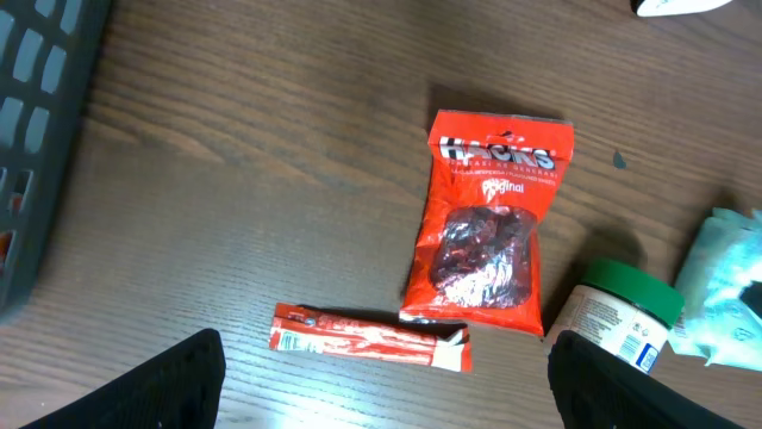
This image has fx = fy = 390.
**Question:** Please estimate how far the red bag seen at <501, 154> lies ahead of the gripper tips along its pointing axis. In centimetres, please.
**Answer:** Approximately 19.8 cm.

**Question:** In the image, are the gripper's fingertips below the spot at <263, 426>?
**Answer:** No.

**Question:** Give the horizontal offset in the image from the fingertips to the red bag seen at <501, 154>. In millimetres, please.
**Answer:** 85 mm to the right.

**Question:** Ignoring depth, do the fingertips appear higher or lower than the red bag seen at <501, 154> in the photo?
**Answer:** Lower.

